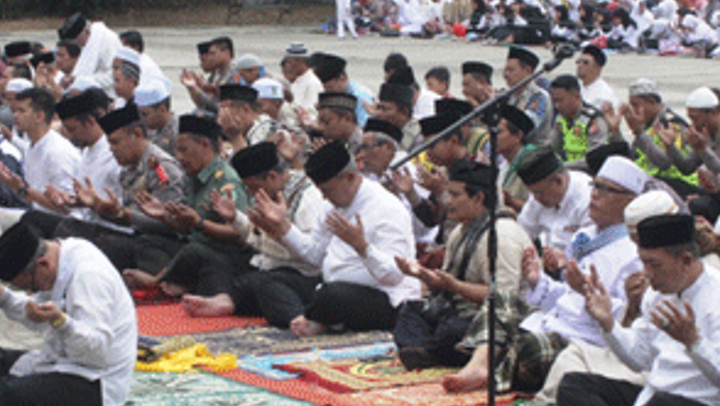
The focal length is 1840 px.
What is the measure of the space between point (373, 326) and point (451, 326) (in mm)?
1079

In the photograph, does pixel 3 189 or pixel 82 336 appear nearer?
pixel 82 336

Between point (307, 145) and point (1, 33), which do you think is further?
point (1, 33)

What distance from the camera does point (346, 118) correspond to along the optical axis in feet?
37.5

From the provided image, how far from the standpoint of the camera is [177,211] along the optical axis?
10.6 m

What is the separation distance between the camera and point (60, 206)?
11541 mm

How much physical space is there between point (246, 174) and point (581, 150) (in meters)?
3.38

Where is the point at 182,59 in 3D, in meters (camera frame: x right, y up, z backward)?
(-2.62, 2.11, -27.07)

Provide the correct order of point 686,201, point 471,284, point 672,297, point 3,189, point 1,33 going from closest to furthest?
1. point 672,297
2. point 471,284
3. point 686,201
4. point 3,189
5. point 1,33

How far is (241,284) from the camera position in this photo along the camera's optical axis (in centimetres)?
1013

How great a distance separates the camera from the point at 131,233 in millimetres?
11149

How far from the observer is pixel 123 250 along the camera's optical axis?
36.2ft

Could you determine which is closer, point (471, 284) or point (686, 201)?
point (471, 284)

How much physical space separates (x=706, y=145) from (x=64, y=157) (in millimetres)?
4063

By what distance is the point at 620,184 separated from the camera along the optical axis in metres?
8.15

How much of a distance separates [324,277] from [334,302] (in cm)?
23

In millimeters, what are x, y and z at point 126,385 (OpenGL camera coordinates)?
(-1000, -780, -7805)

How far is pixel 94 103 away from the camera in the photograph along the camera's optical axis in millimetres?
11496

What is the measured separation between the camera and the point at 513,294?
27.7 ft

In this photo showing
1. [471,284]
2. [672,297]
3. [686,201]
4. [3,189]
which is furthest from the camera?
[3,189]

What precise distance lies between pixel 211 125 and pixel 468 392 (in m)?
3.18

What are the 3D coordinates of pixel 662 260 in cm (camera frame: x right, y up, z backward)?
(115, -22, -701)

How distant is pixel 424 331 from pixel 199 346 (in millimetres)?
1153
